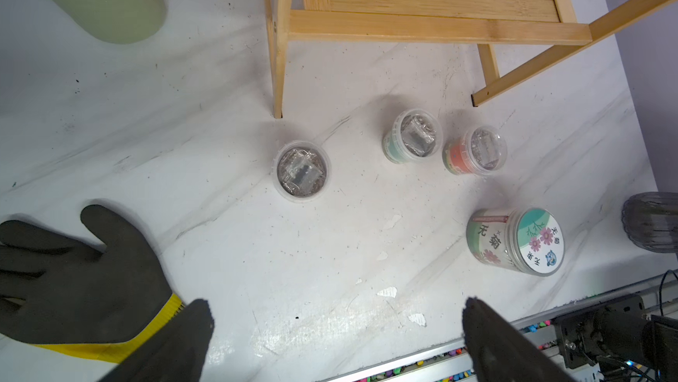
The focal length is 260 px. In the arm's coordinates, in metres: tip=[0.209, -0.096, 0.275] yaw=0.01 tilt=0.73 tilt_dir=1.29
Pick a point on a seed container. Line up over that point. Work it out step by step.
Seed container: at (516, 240)
Spot straight below the gripper: (291, 252)
Gap right in the image: about 0.273 m
Gap up in the image: about 0.013 m
Image right, in the arm's axes = (cos(yaw), sin(yaw)) = (cos(0.01), sin(0.01)) = (1.000, 0.010)
Image up, in the arm's axes = (-sin(yaw), cos(yaw)) = (-0.010, 1.000)
Move = gap right * image right + gap up * image up = 0.273 * (1.000, 0.010) + 0.013 * (-0.010, 1.000) = (0.273, 0.016) m
Target = tip + move = (0.209, -0.096) + (0.273, 0.016) = (0.482, -0.080) m
Distance to move = sqrt(0.273^2 + 0.016^2) = 0.273 m
Lined up before moving (within 0.02 m)? 0.273 >= 0.02, so no
